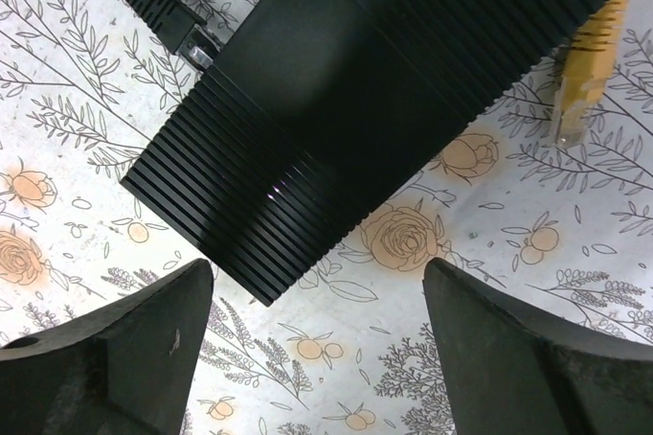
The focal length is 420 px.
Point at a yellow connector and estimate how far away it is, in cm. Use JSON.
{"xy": [591, 57], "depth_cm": 11.9}
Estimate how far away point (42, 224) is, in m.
0.176
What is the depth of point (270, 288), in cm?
14.2
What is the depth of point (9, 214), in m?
0.176
